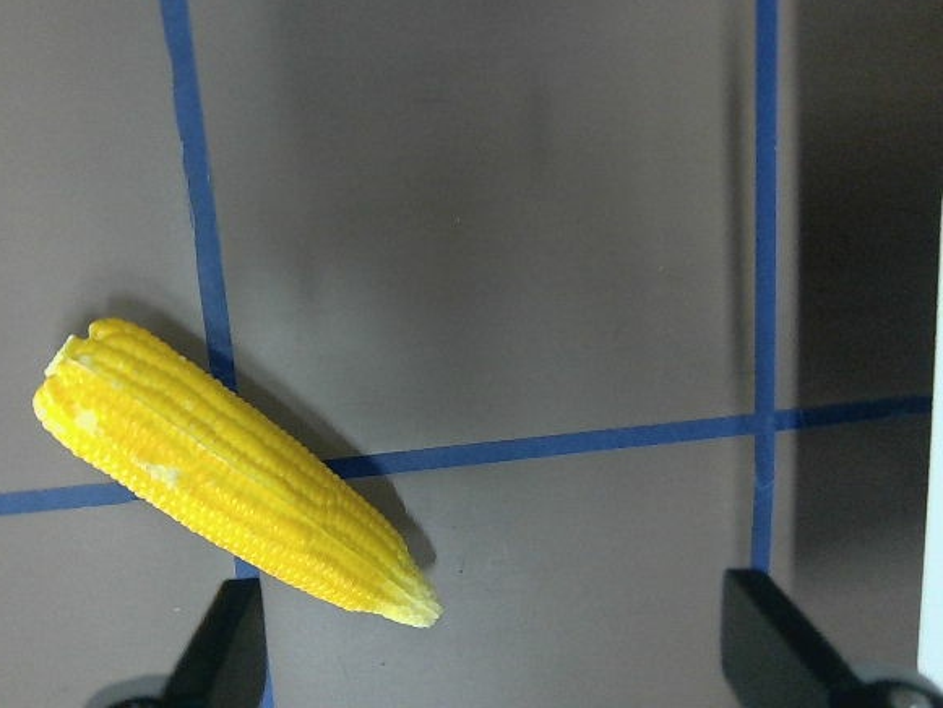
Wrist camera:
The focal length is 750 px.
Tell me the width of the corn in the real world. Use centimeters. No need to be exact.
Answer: Roughly 5 centimetres.
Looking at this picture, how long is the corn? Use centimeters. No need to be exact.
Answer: Estimated 19 centimetres.
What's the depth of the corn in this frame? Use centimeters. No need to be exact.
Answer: Depth: 27 centimetres.
